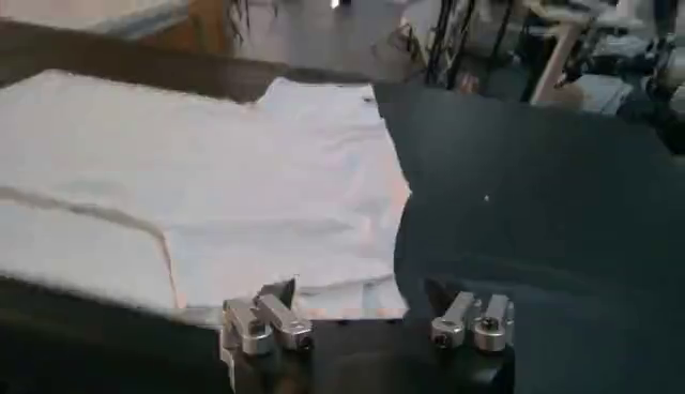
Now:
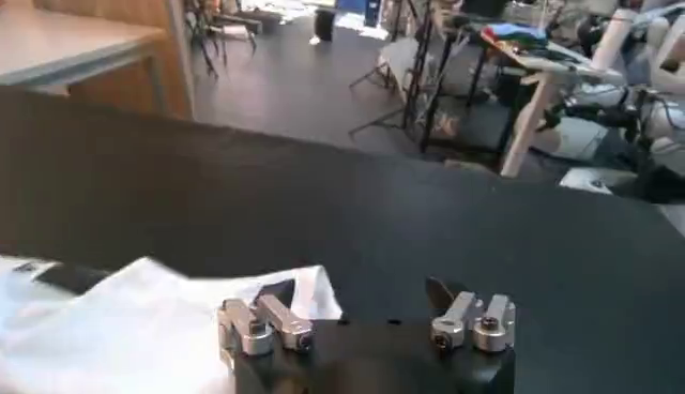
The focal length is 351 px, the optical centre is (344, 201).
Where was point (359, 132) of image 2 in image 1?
hidden
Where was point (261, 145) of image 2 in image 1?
[313, 77]
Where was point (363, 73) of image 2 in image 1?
[385, 34]
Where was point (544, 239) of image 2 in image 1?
[544, 144]
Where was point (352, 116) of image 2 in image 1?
[374, 77]
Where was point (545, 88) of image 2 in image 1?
[566, 41]
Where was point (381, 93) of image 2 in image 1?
[402, 57]
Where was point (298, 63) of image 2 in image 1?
[319, 26]
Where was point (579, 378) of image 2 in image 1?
[558, 219]
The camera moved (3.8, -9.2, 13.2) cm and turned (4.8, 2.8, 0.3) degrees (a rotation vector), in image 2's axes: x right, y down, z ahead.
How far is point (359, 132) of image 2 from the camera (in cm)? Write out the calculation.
Same point in image 1: hidden, so can't triangulate
Estimated depth ≈ 260.9 cm
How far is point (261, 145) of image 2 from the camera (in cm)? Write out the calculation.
Same point in image 1: (313, 77)
Lens distortion: small
Without the rotation = (313, 77) rotated by (-4.8, -2.8, -0.3) degrees = (296, 109)
Parallax in y = 109 - 145 = -36 px
Pixels from centre = 109 - 201 = -92 px
Depth = (focal length * move down - pixels from centre * move ahead) / parallax = (351 * (-9.2) - (-92) * 13.2) / (-36) = (-3229.2 - (-1214.4)) / (-36) = -2014.8 / (-36) = 56.0 cm
